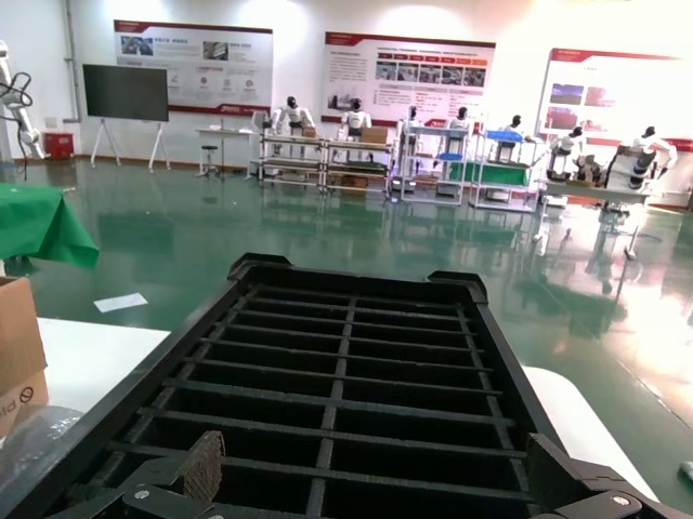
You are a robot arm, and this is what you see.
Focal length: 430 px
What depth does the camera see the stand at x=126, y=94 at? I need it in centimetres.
634.0 centimetres
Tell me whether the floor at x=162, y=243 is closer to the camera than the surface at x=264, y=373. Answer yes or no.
no
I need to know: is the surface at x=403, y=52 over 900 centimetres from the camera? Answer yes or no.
no
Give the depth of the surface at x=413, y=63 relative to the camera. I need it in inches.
248.5 inches
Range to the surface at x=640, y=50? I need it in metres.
5.869 metres
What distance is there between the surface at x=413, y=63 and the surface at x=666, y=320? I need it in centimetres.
495.4 centimetres
